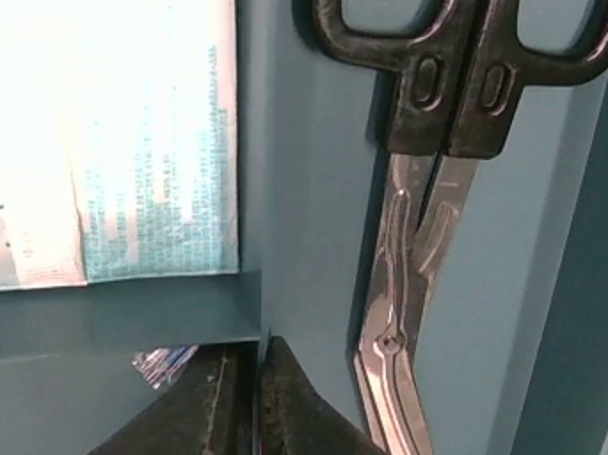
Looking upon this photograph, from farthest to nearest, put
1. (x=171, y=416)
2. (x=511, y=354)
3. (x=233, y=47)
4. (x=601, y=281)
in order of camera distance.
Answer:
(x=511, y=354)
(x=601, y=281)
(x=233, y=47)
(x=171, y=416)

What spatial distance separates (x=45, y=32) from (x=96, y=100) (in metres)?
0.013

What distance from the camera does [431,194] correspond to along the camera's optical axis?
14.1 centimetres

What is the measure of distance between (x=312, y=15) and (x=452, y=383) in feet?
0.307

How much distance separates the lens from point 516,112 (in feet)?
0.459

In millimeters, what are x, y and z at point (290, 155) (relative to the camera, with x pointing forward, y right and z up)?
(133, -3, 13)

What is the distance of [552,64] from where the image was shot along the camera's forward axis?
5.27 inches

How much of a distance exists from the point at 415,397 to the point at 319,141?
6.6cm

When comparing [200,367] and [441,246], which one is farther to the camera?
[441,246]

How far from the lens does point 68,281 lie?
0.127 meters

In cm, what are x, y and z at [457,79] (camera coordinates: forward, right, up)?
(13.2, 2.8, 2.7)

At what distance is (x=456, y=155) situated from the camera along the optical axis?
0.137m

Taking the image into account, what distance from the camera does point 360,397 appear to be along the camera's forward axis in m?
0.164

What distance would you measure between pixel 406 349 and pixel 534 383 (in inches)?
1.51

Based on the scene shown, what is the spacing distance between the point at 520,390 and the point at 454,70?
0.280ft

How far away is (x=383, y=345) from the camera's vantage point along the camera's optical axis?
0.153 metres

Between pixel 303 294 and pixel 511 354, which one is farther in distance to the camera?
pixel 511 354

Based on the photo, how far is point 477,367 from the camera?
0.167 metres

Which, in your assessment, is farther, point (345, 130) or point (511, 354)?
point (511, 354)

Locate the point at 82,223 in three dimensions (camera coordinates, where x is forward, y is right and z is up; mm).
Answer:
(123, -40, 1)

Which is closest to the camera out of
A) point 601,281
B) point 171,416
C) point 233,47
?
point 171,416

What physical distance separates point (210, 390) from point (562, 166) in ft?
0.287

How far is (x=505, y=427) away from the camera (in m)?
0.179
